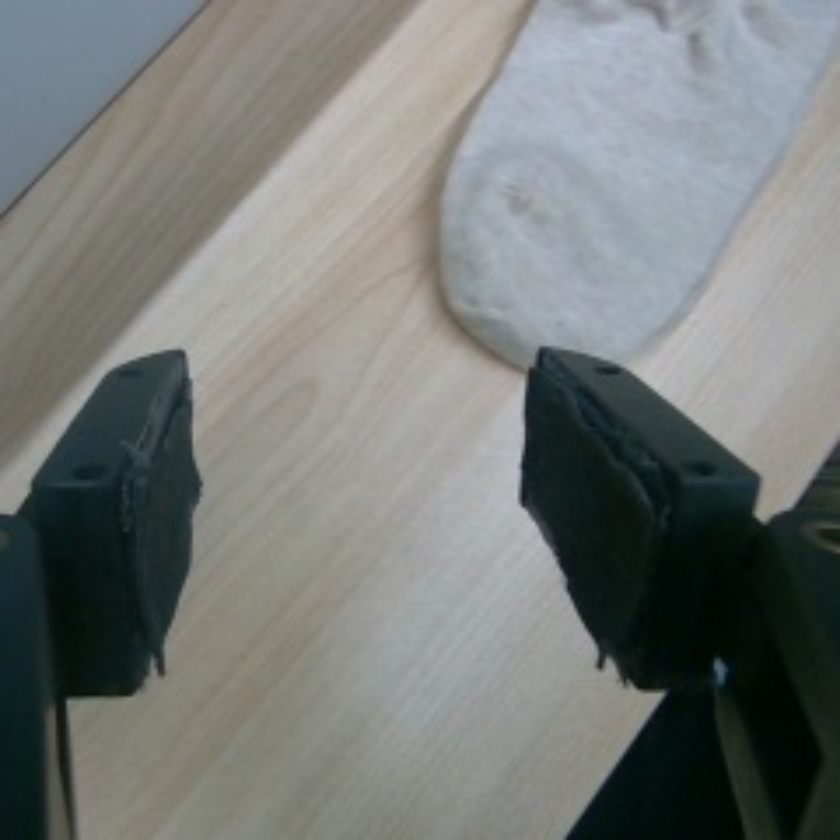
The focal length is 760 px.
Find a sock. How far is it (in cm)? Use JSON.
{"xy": [635, 120], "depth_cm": 21.9}
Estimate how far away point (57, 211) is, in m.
0.204
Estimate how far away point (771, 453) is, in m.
0.217
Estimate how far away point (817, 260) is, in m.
0.228
